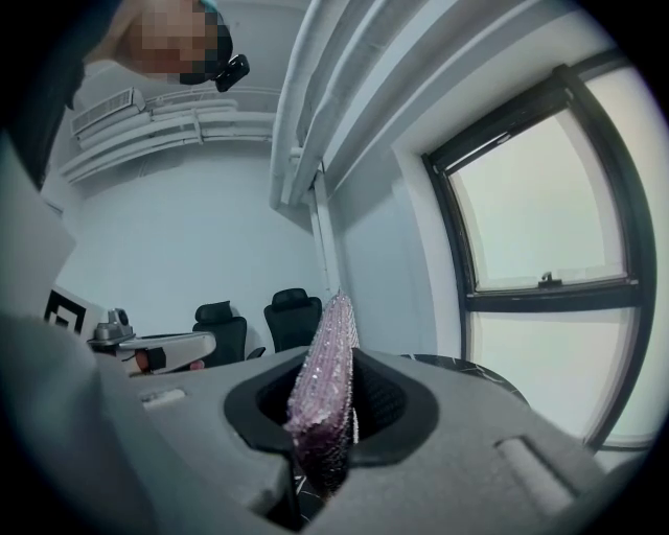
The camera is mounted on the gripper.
- In this picture, how far from the camera is pixel [364, 316]? A rough figure will do.
- About 4 feet
- Seen from the camera, which is farther off, pixel [239, 271] or pixel [413, 172]?
- Pixel [239, 271]
- what depth is pixel [314, 231] at
A rough figure will do.
- About 4 feet
- depth from camera for pixel [274, 213]
A rough figure will do.
- About 5 feet
